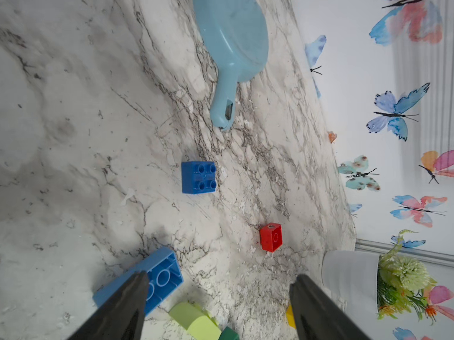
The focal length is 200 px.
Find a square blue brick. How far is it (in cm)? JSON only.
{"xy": [198, 177], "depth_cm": 20.3}
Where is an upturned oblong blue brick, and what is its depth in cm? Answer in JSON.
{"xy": [165, 274], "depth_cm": 17.0}
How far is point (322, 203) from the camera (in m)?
0.522
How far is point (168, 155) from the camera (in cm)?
20.1
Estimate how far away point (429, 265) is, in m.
0.679
